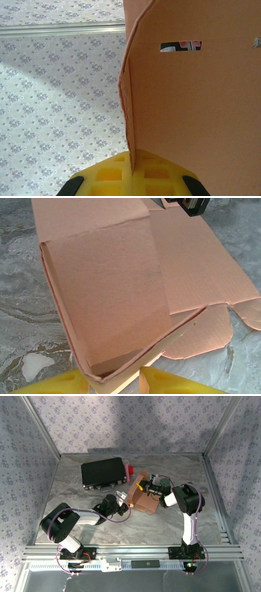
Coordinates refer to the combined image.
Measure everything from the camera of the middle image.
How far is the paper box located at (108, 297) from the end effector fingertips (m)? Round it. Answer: Around 0.04 meters
